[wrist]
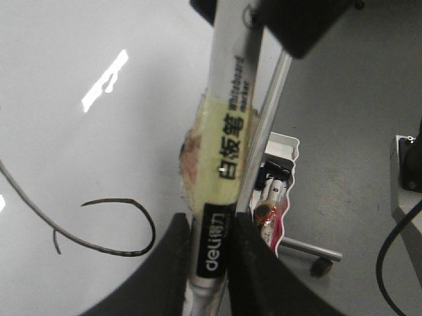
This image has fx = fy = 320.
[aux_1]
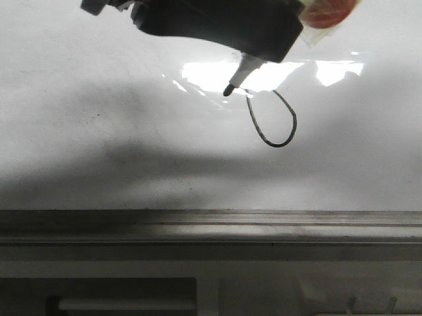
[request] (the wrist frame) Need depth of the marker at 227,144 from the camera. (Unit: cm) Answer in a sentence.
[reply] The distance between the camera and the marker at 227,144 comes out to 9.2 cm.
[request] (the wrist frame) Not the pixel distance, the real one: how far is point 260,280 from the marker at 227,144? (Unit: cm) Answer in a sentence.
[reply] The real-world distance between point 260,280 and the marker at 227,144 is approximately 3.6 cm.
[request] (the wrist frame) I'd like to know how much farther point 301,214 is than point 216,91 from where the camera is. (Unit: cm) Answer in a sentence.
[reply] Compared with point 216,91, point 301,214 is farther from the lens by 113.3 cm.
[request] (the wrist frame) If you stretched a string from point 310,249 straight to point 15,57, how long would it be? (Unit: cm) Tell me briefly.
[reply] distance from point 310,249 to point 15,57 is roughly 106.6 cm
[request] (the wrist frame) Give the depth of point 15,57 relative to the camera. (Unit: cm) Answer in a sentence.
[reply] Relative to the camera, point 15,57 sits at a depth of 16.3 cm.
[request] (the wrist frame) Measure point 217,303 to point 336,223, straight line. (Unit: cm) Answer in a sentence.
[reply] A straight line from point 217,303 to point 336,223 would be 121.6 cm long.
